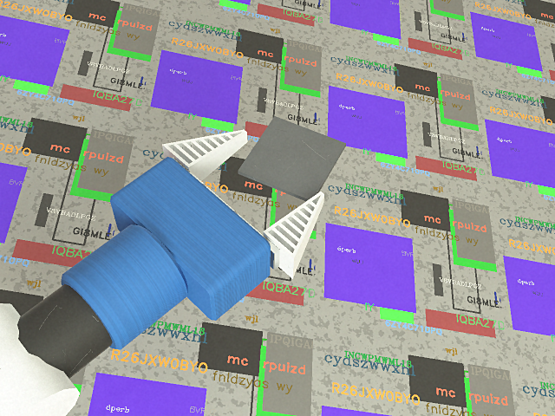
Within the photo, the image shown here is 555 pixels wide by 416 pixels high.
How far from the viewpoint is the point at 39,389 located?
49.0cm

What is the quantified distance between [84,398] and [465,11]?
72.2 centimetres

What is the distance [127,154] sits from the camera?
0.80 m

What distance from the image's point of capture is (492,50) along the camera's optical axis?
1.04 meters

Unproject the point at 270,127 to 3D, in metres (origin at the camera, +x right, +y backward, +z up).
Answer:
(-0.006, -0.648, 0.066)

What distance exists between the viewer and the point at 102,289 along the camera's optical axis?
52.5cm

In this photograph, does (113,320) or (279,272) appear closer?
(113,320)

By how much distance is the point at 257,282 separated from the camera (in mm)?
582

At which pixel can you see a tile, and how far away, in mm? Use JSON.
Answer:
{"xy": [292, 159], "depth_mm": 630}

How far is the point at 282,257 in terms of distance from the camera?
1.891 ft

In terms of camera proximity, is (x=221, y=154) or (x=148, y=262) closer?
(x=148, y=262)

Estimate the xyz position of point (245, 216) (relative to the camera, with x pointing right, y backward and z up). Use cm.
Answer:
(-3.2, -79.1, -0.8)

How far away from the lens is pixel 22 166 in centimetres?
76.1

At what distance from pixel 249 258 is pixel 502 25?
674 mm

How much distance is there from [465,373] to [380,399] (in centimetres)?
9.4

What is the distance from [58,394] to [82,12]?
1.735ft

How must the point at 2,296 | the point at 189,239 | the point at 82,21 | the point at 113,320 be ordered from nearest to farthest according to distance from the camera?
the point at 113,320, the point at 189,239, the point at 2,296, the point at 82,21

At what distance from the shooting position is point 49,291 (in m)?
0.69
